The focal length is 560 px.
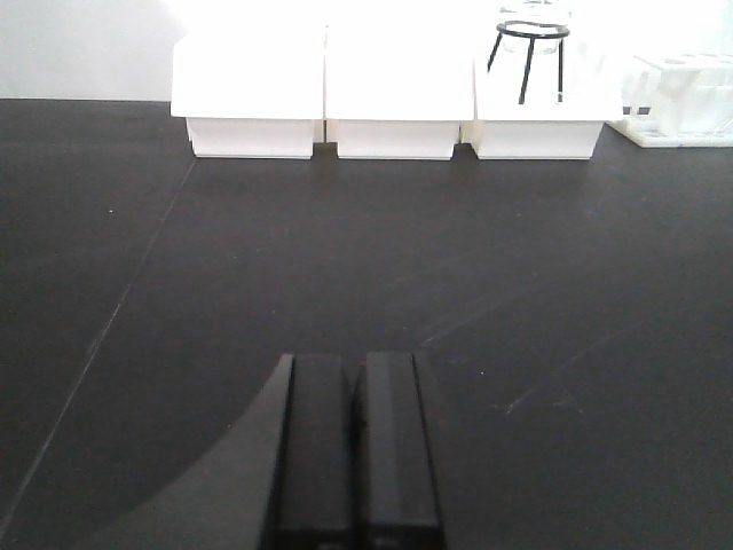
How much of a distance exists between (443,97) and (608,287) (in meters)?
0.268

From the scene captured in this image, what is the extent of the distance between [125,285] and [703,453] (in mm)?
371

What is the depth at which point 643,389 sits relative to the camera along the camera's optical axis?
0.332 m

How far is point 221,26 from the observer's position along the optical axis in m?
0.686

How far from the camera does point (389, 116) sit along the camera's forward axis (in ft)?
1.918

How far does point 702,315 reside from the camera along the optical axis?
395mm

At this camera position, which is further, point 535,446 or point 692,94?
point 692,94

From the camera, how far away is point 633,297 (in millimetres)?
411

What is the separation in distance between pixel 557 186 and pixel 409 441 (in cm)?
53.7

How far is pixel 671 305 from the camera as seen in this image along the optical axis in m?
0.404

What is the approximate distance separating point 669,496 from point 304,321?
0.223 meters

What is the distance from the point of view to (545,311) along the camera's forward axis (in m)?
0.395

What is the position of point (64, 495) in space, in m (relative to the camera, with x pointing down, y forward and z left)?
(0.113, 0.263, 0.132)

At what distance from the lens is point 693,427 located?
30.6cm

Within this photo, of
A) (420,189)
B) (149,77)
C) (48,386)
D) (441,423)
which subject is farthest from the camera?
(149,77)

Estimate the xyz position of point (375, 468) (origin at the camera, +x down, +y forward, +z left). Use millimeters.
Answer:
(31, 80, -3)

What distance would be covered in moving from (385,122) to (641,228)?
26.8 centimetres

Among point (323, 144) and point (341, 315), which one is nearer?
point (341, 315)

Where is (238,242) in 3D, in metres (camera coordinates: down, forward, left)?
(-0.006, 0.464, 0.093)

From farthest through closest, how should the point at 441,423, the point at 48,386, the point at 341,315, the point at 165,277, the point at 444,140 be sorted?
the point at 444,140, the point at 165,277, the point at 341,315, the point at 48,386, the point at 441,423

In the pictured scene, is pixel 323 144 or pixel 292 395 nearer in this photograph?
pixel 292 395

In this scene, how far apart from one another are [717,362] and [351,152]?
1.296 ft

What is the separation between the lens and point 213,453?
8.2 centimetres
